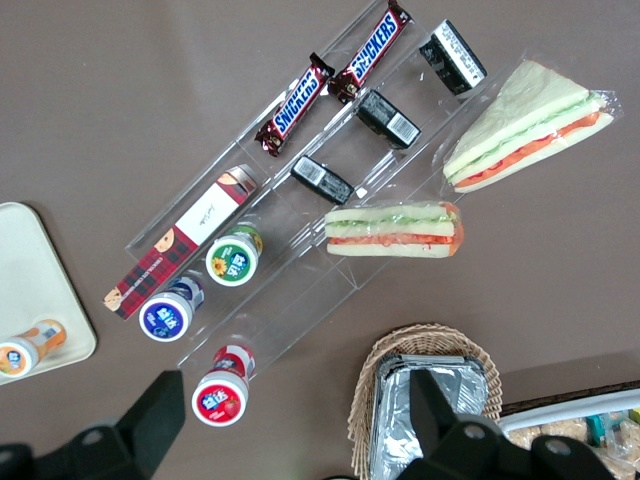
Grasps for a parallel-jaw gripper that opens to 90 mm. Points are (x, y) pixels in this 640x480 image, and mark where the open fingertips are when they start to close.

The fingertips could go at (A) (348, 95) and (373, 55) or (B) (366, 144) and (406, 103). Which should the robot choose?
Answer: B

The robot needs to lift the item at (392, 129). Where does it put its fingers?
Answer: [[370, 139], [398, 104]]

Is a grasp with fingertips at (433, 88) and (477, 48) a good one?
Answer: Yes

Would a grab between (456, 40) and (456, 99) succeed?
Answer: No

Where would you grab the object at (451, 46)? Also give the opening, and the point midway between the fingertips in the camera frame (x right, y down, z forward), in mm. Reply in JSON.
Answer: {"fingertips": [[428, 85], [471, 36]], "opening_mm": 71, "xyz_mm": [144, -206, 438]}

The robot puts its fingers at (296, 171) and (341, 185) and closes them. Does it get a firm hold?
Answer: No

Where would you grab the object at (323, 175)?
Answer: [[310, 198], [333, 161]]

